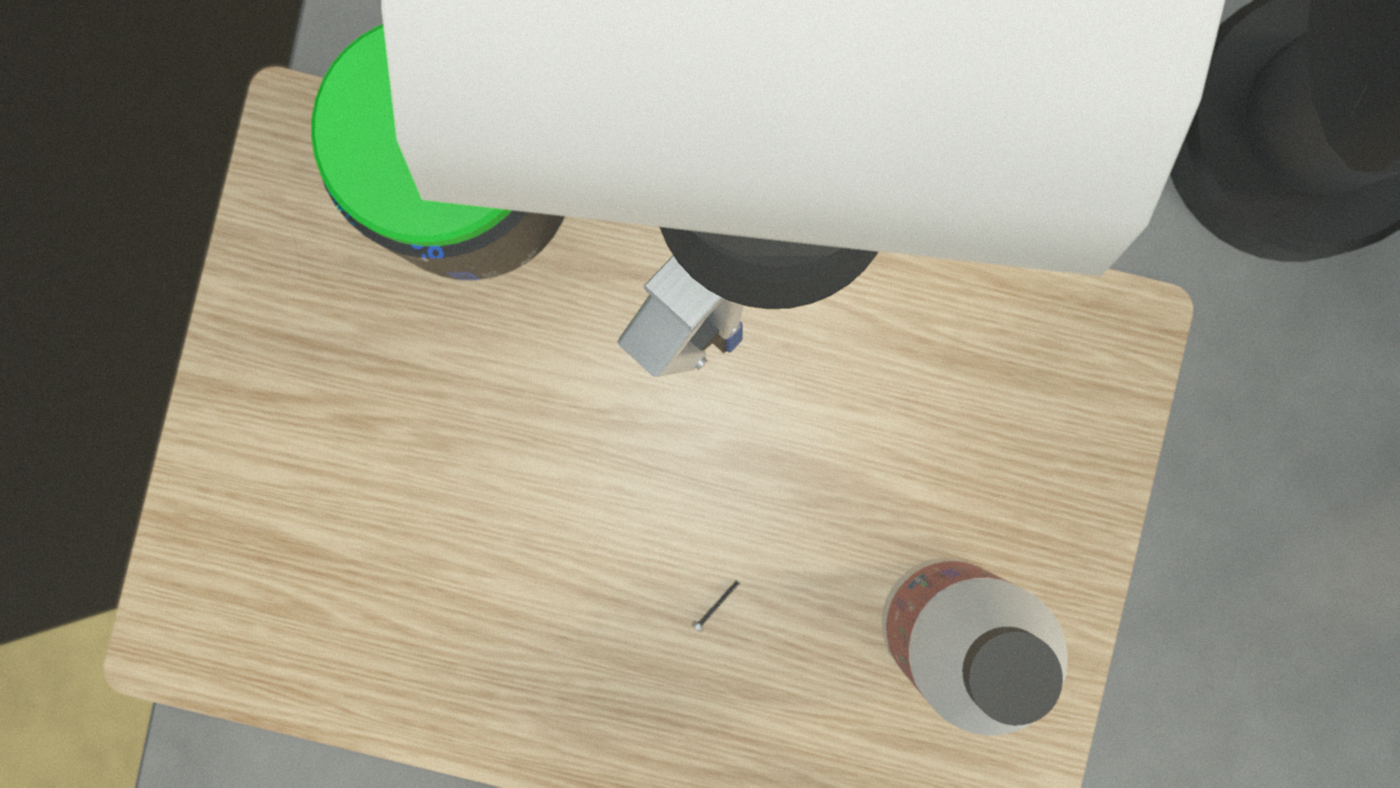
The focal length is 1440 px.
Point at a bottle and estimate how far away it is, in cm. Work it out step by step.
Pixel: (975, 646)
Edges: (923, 695), (1026, 592)
Span in pixels = sqrt((1026 - 923)^2 + (695 - 592)^2) = 146 px
True span ≈ 5.0 cm
Distance from the camera = focal length * true span / span in pixels = 1440 * 5.0 / 146 = 49.3 cm
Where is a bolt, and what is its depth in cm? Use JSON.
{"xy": [714, 607], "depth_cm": 58.8}
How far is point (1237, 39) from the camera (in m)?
0.564
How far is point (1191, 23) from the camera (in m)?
0.188
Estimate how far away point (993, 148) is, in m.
0.201
